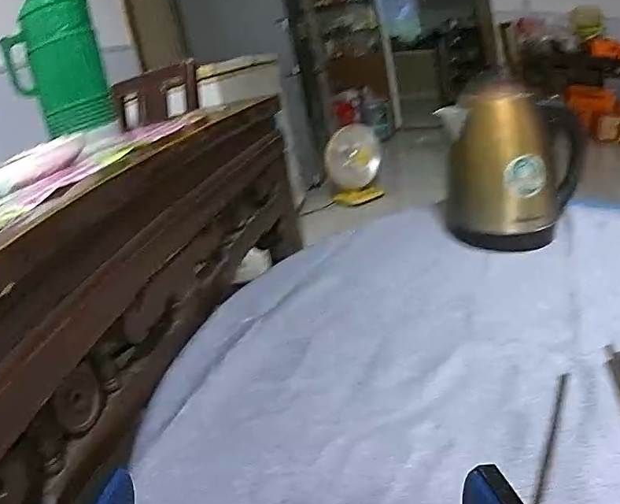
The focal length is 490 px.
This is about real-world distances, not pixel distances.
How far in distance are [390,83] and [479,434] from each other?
14.782 feet

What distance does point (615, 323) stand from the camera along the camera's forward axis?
409mm

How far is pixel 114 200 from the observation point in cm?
41.2

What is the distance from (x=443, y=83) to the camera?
4670 mm

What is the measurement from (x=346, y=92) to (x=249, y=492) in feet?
13.805

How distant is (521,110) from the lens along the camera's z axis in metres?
0.538

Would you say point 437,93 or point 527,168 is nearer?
point 527,168

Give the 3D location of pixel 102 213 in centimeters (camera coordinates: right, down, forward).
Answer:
(-18.0, -3.9, 39.6)

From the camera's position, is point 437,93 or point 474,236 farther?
point 437,93

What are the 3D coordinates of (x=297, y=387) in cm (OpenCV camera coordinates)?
(-1.0, 11.7, 41.0)

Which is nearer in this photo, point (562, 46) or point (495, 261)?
point (495, 261)

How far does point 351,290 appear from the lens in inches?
21.81

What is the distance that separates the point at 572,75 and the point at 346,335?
13.680 ft

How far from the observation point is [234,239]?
2.304 ft

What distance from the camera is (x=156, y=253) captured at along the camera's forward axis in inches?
19.18

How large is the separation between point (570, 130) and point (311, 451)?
21.73 inches

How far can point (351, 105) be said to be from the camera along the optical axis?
4.119 metres
